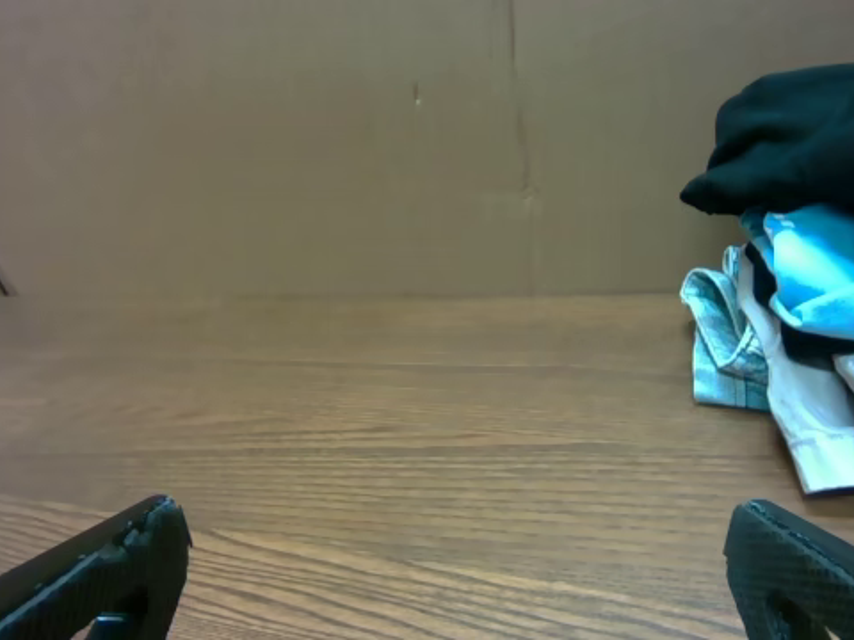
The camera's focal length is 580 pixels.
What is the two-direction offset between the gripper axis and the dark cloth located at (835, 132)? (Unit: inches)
The gripper should go 7.7 inches right and 1.4 inches up.
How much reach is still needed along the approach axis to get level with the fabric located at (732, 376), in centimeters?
The fabric located at (732, 376) is 27.6 centimeters ahead.
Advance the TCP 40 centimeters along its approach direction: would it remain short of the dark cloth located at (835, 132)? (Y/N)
N
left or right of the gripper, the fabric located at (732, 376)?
Pretty sure it's right.
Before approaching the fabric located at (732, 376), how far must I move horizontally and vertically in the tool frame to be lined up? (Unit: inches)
The in-plane displacement from the gripper axis to the fabric located at (732, 376) amounts to 7.5 inches right and 5.2 inches down.
